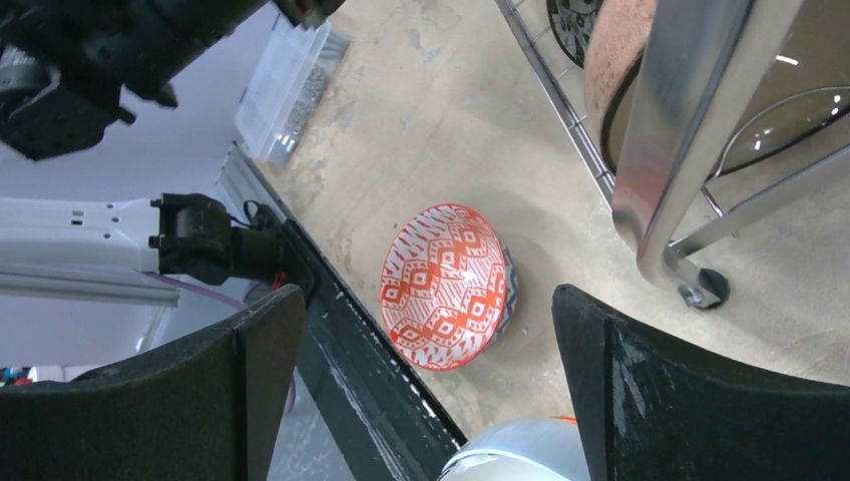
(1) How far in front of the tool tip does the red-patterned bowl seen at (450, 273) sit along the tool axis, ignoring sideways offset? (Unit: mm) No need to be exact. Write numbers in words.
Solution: one hundred twenty-six millimetres
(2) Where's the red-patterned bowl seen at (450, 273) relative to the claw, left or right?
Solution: right
